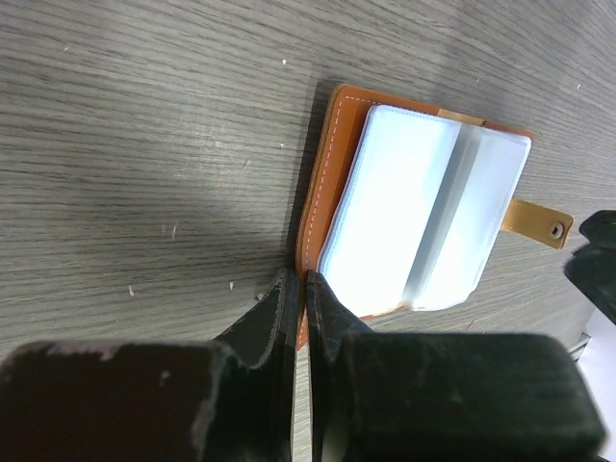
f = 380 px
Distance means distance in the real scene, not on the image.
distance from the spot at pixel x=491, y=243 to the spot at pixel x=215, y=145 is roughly 7 in
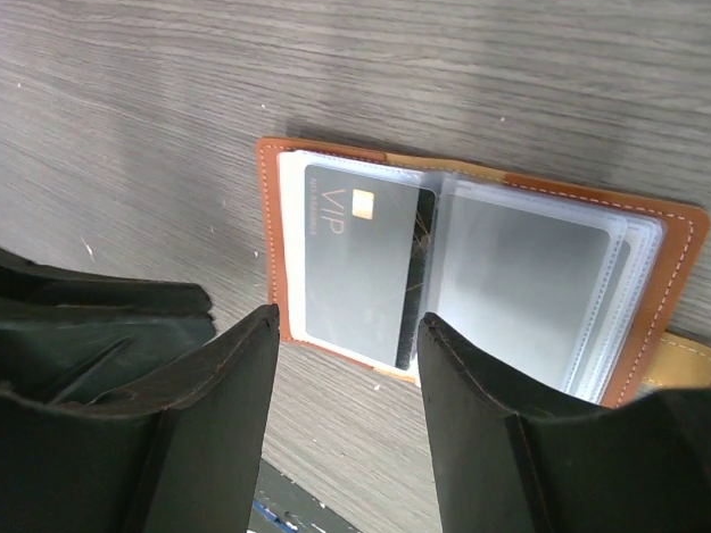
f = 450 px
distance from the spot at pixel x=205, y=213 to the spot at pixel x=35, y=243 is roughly 11 in
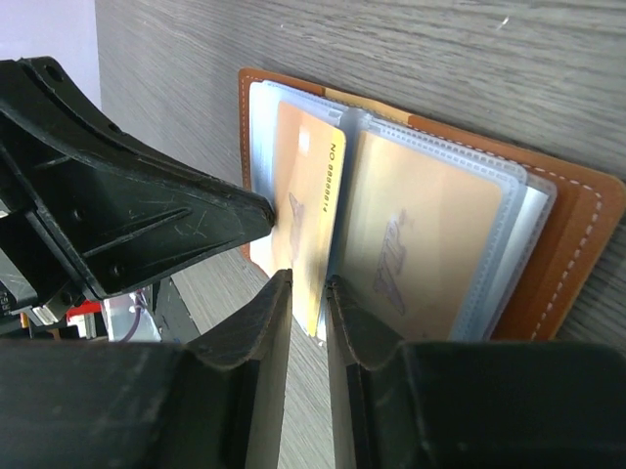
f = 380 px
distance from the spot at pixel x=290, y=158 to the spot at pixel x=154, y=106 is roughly 10 in
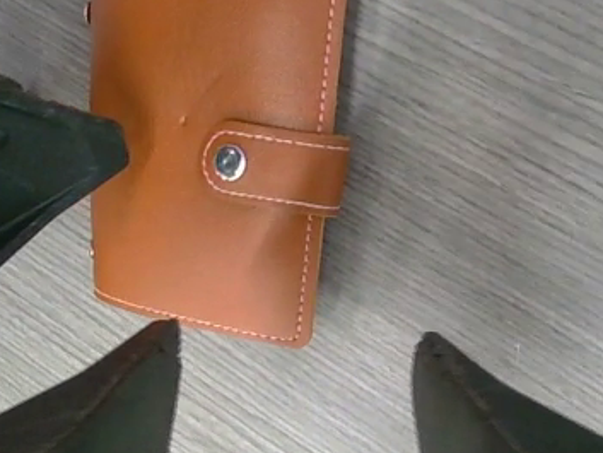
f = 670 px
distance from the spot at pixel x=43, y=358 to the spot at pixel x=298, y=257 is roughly 5 in
